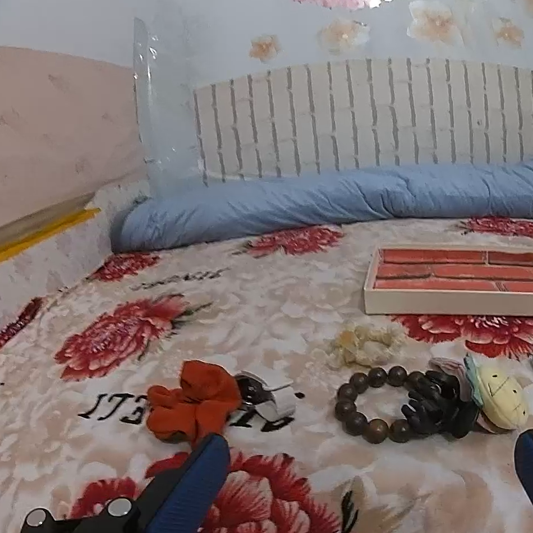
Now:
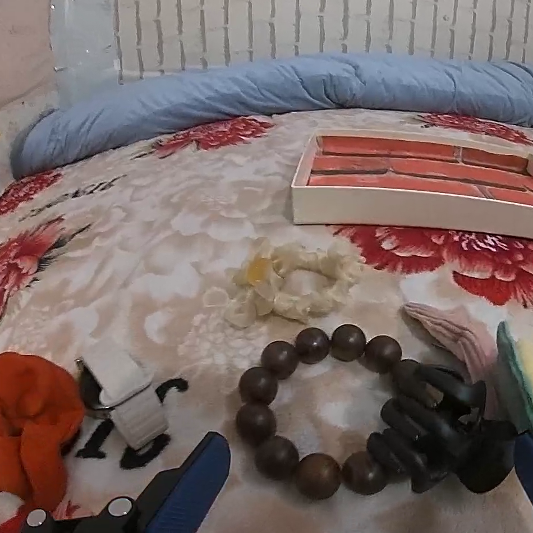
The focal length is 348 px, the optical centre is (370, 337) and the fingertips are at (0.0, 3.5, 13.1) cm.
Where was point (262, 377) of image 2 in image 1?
[349, 388]
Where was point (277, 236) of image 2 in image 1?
[355, 321]
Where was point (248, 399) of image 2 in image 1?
[341, 397]
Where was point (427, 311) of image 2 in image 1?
[444, 359]
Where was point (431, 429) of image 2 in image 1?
[435, 407]
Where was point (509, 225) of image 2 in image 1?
[513, 308]
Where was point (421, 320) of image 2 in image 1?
[439, 364]
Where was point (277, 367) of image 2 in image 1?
[358, 385]
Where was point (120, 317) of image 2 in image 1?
[256, 361]
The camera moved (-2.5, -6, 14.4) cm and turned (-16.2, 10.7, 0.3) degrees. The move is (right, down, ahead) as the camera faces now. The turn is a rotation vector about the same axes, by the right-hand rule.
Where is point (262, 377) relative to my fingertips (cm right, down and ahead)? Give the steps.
Same point in image 1: (349, 388)
Lens distortion: small
Corrected for the turn = (349, 388) rotated by (16.2, -10.7, -0.3) degrees = (282, 289)
Disparity in y = 289 - 377 = -88 px
Pixels from centre = 289 - 337 = -48 px
Depth = (focal length * move down - pixels from centre * move ahead) / disparity = (348 * (-6) - (-48) * 14.4) / (-88) = (-2088 - (-691.2)) / (-88) = -1396.8 / (-88) = 15.9 cm
Right of the camera ≈ -5.1 cm
Down from the camera ≈ 1.9 cm
From the fingertips = (right, down, depth) - fingertips = (-5.1, 1.9, 15.9) - (0.0, 3.5, 13.1) = (-5.1, -1.6, 2.8) cm
Is that point where the fingertips would close? no
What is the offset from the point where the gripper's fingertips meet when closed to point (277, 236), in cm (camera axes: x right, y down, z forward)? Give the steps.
Same point in image 1: (355, 321)
Lens distortion: too large to triangulate
Depth by eye ≈ 26.9 cm
Right of the camera ≈ -7.6 cm
Down from the camera ≈ -8.3 cm
From the fingertips = (right, down, depth) - fingertips = (-7.6, -8.3, 26.9) - (0.0, 3.5, 13.1) = (-7.6, -11.8, 13.8) cm
Is that point where the fingertips would close? no
